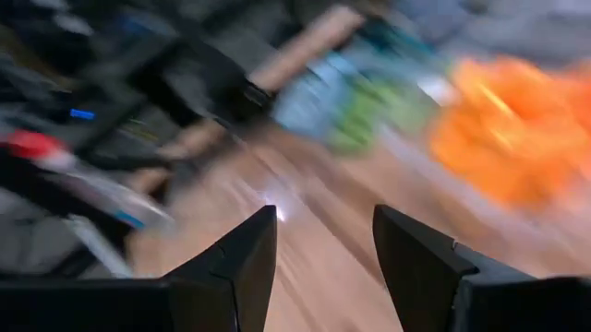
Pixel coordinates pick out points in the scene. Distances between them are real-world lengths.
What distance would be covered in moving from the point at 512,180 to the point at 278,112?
0.46 meters

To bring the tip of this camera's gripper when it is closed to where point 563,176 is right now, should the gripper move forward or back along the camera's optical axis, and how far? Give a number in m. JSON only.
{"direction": "forward", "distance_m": 0.152}

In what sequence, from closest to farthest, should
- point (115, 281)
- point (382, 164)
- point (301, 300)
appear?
point (115, 281)
point (301, 300)
point (382, 164)

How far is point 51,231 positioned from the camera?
248.6cm

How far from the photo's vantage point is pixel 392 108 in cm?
51.1

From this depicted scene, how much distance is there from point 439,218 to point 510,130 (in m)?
0.14

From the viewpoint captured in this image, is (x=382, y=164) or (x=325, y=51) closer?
(x=382, y=164)

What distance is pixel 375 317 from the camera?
34.2 cm

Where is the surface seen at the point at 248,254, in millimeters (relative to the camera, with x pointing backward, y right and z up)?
(-67, -12, -20)

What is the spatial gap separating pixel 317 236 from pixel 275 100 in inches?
13.79

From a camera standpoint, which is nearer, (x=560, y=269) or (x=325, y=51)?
(x=560, y=269)

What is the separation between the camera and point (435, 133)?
337 millimetres

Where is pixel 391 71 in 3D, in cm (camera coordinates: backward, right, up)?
(-54.0, 16.2, 17.1)

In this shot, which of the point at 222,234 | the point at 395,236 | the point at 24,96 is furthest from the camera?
the point at 24,96

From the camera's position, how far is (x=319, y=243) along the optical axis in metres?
0.43

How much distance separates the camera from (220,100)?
57.9 cm

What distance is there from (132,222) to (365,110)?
44.8cm

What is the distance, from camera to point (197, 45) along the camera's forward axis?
0.54 meters

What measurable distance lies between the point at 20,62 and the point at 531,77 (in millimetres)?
2915

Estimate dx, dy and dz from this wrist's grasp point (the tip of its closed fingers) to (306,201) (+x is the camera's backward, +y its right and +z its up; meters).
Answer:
(-0.374, -0.003, -0.039)

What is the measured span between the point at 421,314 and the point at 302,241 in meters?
0.38

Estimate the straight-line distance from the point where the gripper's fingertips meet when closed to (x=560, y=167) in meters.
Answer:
0.26

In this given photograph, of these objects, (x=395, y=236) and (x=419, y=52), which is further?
(x=419, y=52)

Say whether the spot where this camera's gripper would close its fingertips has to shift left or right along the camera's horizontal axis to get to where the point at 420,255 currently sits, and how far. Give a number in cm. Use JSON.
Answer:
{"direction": "right", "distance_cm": 1.8}

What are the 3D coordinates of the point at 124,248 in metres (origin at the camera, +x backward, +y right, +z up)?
(-0.598, -0.357, -0.168)

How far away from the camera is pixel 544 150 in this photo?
0.843ft

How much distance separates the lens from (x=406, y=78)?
528 mm
